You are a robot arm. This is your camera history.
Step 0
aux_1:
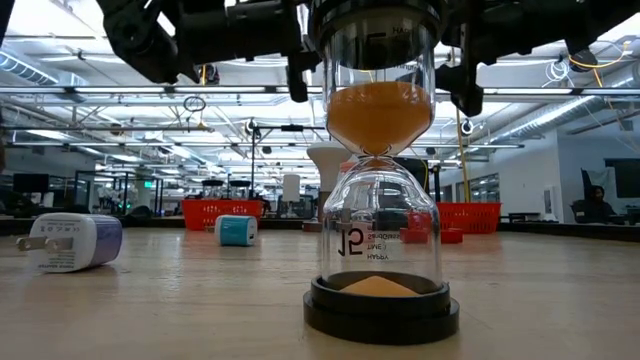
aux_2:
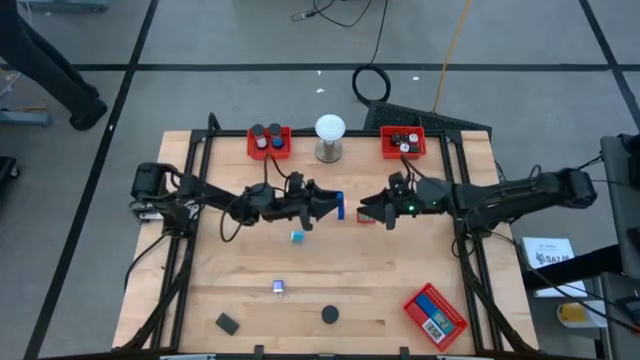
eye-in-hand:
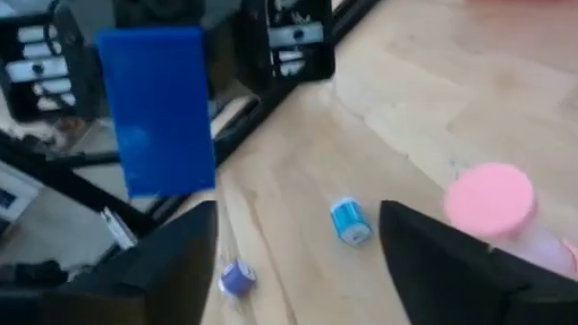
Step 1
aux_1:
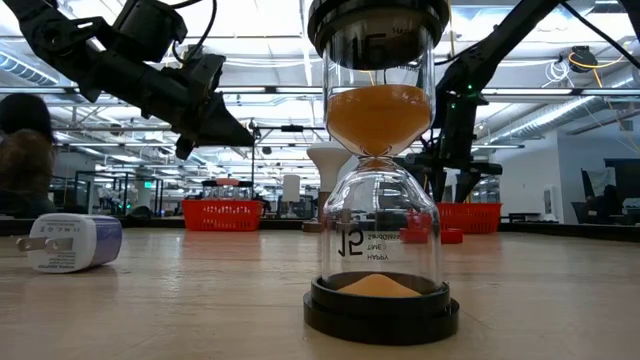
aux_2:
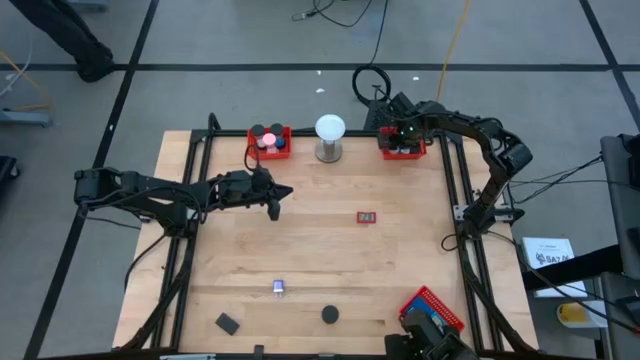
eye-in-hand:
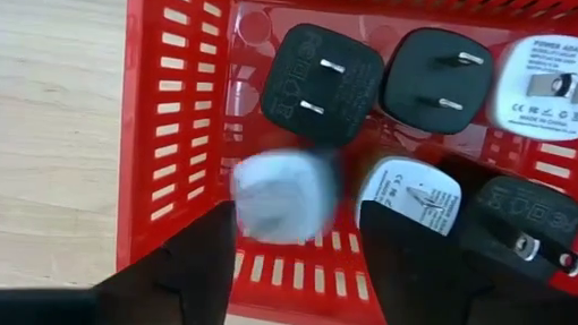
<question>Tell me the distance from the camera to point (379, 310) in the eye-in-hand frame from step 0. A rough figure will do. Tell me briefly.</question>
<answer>Approximately 32 cm.</answer>
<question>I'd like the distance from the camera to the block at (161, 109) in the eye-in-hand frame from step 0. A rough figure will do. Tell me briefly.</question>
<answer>Somewhere near 13 cm.</answer>
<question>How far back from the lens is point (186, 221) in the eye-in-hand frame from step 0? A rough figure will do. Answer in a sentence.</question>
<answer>That's 9 cm.</answer>
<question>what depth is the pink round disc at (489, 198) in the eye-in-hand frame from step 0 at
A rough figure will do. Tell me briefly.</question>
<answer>20 cm or so.</answer>
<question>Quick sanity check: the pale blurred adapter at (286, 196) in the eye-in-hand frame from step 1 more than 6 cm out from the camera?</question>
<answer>Yes</answer>
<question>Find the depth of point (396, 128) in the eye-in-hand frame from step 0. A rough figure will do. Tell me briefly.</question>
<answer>Estimated at 42 cm.</answer>
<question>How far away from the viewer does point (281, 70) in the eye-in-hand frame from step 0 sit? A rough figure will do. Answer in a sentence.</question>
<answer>Point (281, 70) in the eye-in-hand frame from step 0 sits about 22 cm away.</answer>
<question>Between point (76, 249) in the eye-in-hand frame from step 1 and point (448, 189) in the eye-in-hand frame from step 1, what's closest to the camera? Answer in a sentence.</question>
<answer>Pretty sure it's point (448, 189) in the eye-in-hand frame from step 1.</answer>
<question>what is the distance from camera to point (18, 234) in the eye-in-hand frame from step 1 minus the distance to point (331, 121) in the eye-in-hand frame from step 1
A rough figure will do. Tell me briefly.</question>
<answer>About 6 cm further away.</answer>
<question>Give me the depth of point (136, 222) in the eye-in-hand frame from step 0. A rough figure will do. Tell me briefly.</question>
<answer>Close to 69 cm.</answer>
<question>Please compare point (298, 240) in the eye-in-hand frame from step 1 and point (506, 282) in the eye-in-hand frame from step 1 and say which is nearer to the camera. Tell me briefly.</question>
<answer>Should be point (506, 282) in the eye-in-hand frame from step 1.</answer>
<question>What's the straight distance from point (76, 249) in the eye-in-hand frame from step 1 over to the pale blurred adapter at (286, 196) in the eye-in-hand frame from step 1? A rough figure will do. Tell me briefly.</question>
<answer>Around 12 cm, point to point.</answer>
